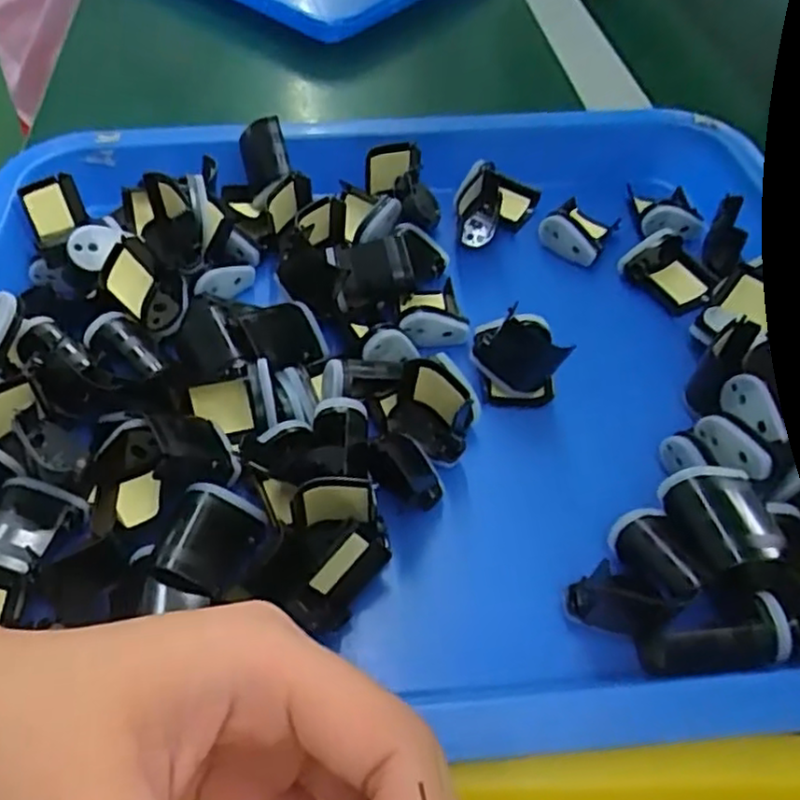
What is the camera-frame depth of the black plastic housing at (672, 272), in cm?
36.5
